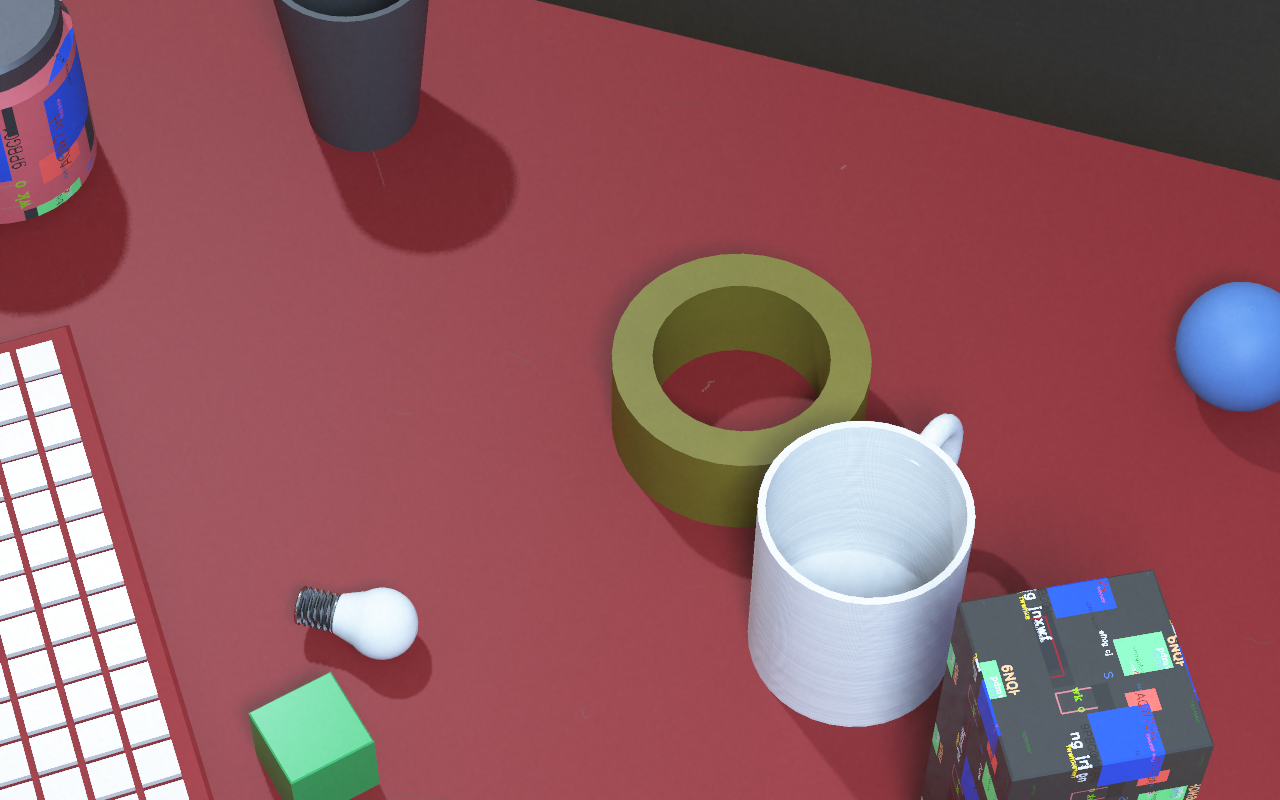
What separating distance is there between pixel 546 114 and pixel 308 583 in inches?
10.83

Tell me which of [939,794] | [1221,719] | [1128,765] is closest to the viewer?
[1128,765]

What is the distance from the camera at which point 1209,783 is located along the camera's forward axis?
1.25m

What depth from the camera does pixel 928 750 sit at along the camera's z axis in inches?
49.51

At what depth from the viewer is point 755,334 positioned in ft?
4.46

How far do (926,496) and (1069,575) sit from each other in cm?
9.3

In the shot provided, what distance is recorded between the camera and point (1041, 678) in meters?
1.04

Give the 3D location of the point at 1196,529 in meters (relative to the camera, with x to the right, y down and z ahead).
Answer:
(0.239, 0.056, 1.320)

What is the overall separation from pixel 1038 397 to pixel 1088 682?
1.096 ft

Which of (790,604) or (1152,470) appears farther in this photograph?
(1152,470)

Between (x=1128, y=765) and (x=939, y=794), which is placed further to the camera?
(x=939, y=794)

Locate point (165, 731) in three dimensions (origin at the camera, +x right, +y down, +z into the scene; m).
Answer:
(-0.191, 0.134, 1.240)

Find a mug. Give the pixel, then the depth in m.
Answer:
(864, 544), 1.301 m

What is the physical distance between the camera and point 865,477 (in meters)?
1.26

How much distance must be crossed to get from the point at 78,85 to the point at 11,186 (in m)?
0.05

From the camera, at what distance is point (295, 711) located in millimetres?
1223

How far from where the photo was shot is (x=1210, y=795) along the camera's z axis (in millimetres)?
1247

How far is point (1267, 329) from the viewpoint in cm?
131.3
